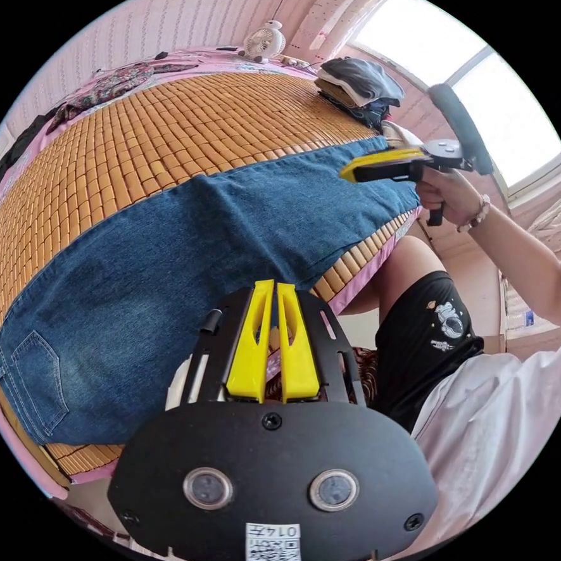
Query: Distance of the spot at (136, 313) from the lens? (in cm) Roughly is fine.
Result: Approximately 15cm
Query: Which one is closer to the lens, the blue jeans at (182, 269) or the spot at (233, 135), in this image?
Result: The blue jeans at (182, 269)
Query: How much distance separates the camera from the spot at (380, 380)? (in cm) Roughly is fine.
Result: Approximately 25cm
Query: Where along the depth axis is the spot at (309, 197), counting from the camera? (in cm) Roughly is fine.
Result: Approximately 26cm
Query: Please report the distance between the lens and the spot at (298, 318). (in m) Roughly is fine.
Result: Approximately 0.09m
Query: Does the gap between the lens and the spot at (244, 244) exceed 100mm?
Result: Yes
